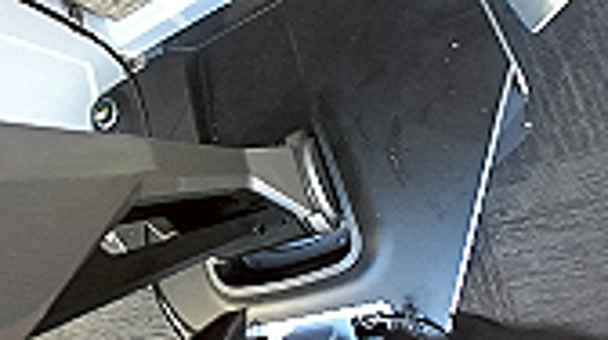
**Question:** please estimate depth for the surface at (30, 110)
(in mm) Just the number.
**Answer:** 598

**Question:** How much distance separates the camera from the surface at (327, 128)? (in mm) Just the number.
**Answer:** 429

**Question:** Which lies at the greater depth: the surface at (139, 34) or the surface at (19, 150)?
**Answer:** surface at (139, 34)

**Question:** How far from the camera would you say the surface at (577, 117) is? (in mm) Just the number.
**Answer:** 576

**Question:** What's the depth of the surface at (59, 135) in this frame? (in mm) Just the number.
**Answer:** 129

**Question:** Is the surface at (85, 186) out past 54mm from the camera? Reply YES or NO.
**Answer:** YES.

